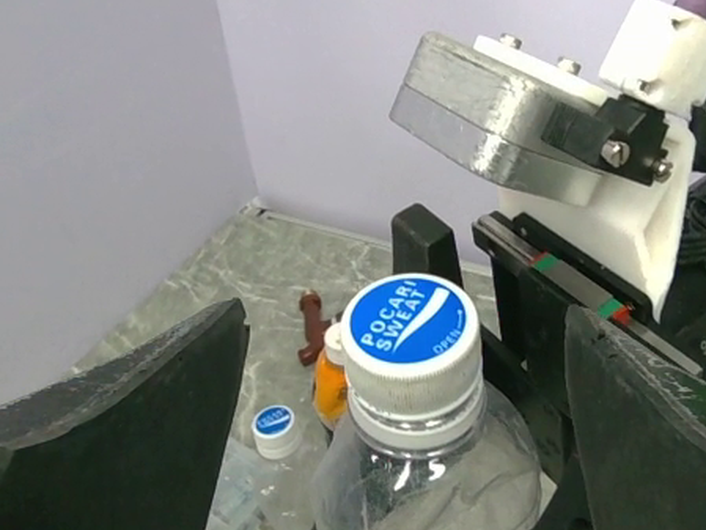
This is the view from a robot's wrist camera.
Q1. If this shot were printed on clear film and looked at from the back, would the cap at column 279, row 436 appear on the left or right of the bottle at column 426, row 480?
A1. right

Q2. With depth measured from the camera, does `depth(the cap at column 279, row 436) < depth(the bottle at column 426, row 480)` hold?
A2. no

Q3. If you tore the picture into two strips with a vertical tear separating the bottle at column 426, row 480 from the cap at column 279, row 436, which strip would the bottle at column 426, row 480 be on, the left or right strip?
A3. right

